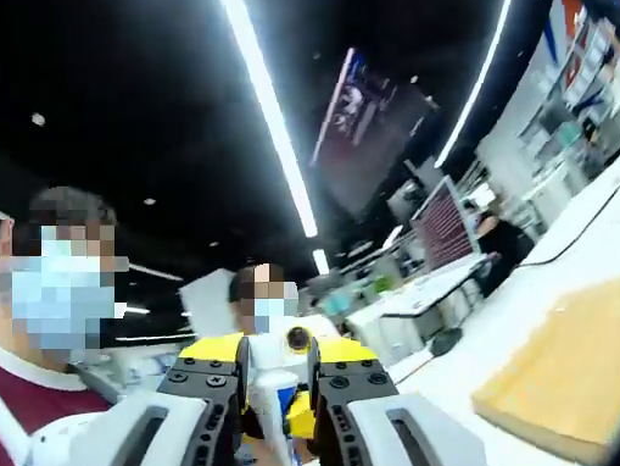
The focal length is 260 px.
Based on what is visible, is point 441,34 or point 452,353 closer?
point 452,353

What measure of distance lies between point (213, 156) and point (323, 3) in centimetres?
188.7

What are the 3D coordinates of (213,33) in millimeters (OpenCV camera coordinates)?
(-670, -1483, 1384)

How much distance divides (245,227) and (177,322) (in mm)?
3030

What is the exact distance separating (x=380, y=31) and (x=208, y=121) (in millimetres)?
1971

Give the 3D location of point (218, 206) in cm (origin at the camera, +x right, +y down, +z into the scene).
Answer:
(-117.5, -33.5, 315.9)

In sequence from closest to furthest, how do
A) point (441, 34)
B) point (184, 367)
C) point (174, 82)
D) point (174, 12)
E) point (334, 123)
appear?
point (184, 367) < point (334, 123) < point (174, 12) < point (174, 82) < point (441, 34)

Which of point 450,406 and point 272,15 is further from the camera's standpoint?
point 272,15

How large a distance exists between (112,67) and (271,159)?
1.98 m

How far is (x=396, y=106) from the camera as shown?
67.1 cm

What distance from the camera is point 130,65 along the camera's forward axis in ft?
4.12

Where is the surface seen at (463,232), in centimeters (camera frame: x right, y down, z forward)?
(43.3, 0.4, 63.0)

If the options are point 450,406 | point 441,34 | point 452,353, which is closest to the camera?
point 450,406

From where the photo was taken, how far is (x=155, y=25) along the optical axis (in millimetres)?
1098

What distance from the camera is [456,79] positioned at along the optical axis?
2.88 m

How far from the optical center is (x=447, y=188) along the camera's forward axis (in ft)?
2.17

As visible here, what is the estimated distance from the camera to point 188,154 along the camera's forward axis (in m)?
2.28

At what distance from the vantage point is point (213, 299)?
176.26 inches

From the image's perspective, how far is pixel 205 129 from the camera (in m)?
2.14

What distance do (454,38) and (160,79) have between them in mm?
3440

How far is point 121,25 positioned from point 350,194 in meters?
1.90

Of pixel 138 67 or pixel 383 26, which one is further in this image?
pixel 383 26

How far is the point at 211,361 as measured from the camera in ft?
0.24
